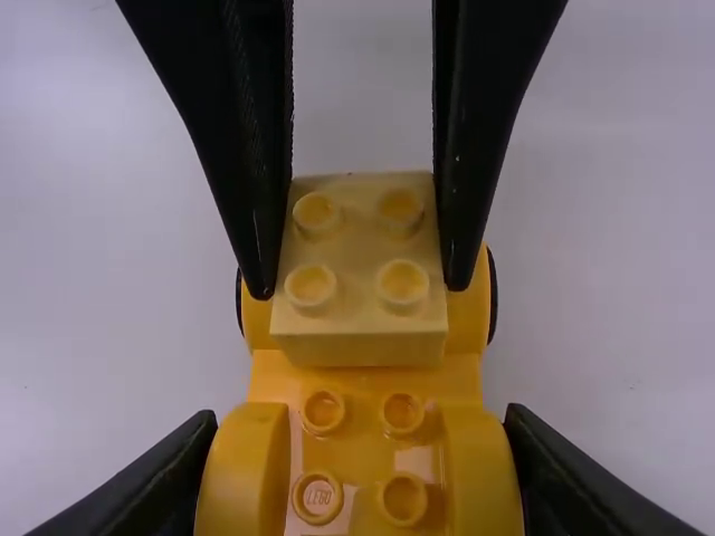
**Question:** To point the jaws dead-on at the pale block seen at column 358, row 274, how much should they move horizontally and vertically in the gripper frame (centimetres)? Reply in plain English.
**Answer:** To face the pale block seen at column 358, row 274 head-on, the hand should translate 0.1 cm left and 3.4 cm up.

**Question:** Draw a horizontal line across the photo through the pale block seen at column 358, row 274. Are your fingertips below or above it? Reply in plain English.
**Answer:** In the photo, the fingertips are below the pale block seen at column 358, row 274.

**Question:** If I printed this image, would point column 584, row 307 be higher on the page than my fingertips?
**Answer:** Yes.

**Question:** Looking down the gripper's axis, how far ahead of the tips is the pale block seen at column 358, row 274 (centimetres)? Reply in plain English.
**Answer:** The along-axis distance from the fingertips to the pale block seen at column 358, row 274 works out to 1.0 cm.

